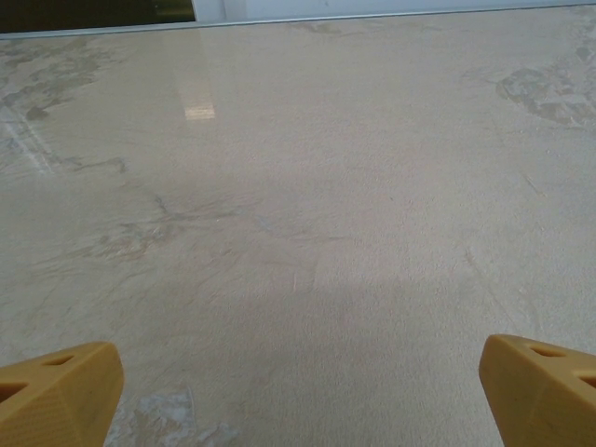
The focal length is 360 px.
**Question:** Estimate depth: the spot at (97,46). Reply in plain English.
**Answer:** The camera is separated from the spot at (97,46) by 34.2 cm.

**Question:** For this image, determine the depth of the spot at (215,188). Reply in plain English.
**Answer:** The estimated depth of the spot at (215,188) from the camera is 22.3 cm.

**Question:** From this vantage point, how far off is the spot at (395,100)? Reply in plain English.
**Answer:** The depth of the spot at (395,100) is 27.8 cm.

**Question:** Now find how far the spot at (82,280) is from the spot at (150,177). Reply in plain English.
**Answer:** The Euclidean distance from the spot at (150,177) to the spot at (82,280) measures 7.6 cm.

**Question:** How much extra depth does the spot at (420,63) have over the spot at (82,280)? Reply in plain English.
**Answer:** Along the depth axis, the spot at (420,63) lies beyond the spot at (82,280) by 12.6 cm.

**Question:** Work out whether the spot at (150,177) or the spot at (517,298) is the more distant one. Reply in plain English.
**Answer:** In this photo, of the spot at (150,177) and the spot at (517,298), the more distant one is the spot at (150,177).

